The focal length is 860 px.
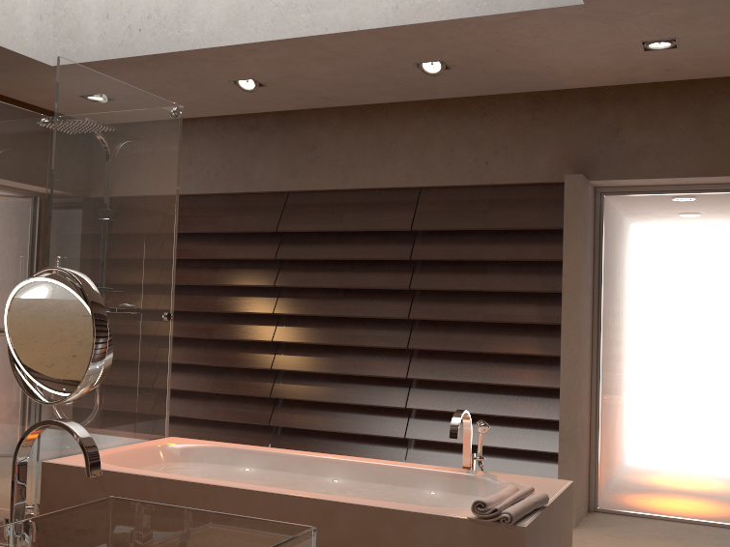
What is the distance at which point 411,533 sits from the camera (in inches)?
113

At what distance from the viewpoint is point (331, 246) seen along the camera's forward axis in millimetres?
5759

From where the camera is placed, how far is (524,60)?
447 cm

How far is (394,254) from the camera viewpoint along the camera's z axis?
555 cm

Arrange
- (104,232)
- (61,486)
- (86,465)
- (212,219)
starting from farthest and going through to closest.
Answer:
1. (212,219)
2. (104,232)
3. (61,486)
4. (86,465)

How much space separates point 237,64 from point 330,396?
7.37ft

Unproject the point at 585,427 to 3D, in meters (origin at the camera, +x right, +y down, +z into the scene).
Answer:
(1.31, 0.92, 5.14)

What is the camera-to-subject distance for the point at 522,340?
5.22 m

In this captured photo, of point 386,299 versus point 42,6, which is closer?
point 42,6

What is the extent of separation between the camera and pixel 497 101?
5.41 meters

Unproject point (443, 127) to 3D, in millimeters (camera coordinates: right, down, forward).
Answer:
(503, -943, 5539)

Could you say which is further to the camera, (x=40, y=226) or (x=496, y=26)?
(x=40, y=226)

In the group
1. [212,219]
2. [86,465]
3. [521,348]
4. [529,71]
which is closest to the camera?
[86,465]

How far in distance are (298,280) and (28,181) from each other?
1912mm

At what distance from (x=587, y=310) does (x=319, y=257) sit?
1.76m

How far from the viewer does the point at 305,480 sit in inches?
148

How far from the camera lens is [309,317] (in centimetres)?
585

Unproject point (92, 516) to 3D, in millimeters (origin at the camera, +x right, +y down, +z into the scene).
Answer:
(-467, 417, 1455)

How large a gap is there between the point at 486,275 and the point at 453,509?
2590mm

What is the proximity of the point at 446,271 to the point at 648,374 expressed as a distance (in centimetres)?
137

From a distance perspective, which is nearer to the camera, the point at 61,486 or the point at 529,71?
the point at 61,486

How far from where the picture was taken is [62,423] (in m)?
1.33

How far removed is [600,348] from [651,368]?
0.31 m
